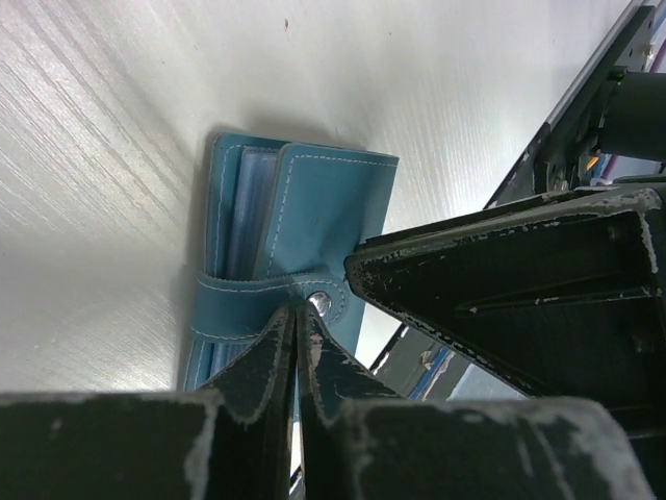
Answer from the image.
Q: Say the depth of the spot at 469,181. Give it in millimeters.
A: 261 millimeters
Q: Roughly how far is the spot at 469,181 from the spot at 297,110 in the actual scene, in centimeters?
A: 14.4 centimeters
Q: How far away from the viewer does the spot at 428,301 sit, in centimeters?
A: 14.0 centimeters
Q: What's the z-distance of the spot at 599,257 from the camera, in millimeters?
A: 126 millimeters
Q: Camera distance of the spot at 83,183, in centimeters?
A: 10.5 centimeters
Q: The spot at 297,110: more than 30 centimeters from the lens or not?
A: no
